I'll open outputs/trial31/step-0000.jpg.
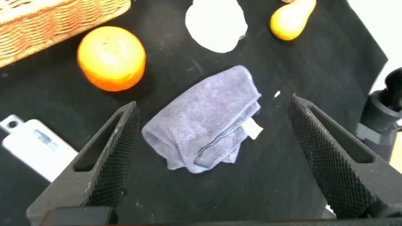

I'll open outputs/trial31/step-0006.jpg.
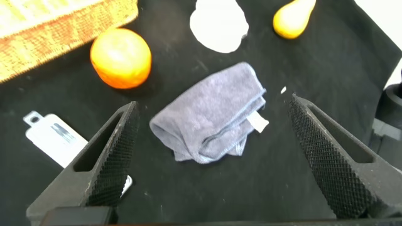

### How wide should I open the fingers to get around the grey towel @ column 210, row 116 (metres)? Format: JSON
{"estimate_m": 0.121}

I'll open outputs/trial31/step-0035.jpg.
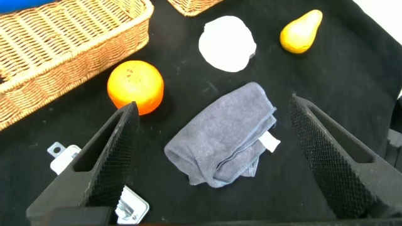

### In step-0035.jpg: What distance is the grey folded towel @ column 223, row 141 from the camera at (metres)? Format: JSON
{"estimate_m": 0.295}

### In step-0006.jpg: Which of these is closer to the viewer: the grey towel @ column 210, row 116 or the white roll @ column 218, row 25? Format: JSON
{"estimate": "grey towel"}

